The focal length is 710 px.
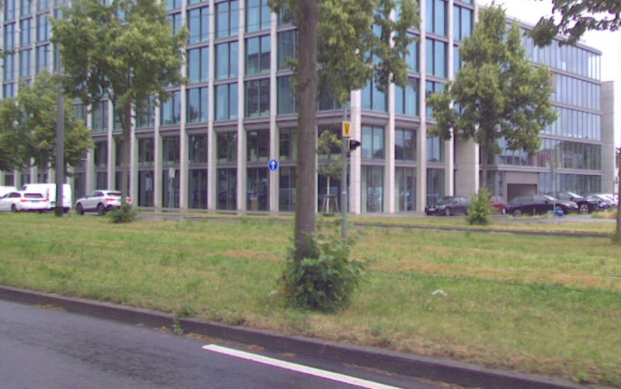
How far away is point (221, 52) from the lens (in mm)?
60705

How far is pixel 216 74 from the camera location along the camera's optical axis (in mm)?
61688

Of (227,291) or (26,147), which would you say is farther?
(26,147)

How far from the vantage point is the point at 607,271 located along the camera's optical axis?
1377 cm

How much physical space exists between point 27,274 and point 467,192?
5261 cm

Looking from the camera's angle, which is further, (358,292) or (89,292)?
(89,292)

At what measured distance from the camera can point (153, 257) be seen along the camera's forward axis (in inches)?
692

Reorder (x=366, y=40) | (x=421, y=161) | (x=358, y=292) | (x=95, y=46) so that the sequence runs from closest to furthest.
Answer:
(x=358, y=292), (x=366, y=40), (x=95, y=46), (x=421, y=161)

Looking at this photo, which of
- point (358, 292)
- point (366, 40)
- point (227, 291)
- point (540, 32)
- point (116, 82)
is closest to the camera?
point (358, 292)

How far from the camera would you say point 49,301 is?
31.2 ft

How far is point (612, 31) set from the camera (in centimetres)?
1683

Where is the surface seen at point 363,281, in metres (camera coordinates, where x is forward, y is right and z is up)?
(7.48, 0.58, -0.89)

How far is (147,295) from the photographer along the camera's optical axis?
9656mm

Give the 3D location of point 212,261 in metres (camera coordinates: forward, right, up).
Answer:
(16.32, -2.20, -1.47)

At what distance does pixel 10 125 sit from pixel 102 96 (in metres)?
30.6

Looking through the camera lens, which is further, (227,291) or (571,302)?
(227,291)

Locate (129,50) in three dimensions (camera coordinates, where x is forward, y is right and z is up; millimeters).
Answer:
(25994, -6511, 5093)

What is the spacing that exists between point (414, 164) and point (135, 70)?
116ft

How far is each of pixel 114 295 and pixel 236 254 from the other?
8521 mm

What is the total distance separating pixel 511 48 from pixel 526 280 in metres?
21.5

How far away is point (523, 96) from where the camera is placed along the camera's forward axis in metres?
30.2

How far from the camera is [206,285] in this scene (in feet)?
38.3

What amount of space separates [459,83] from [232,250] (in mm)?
16858
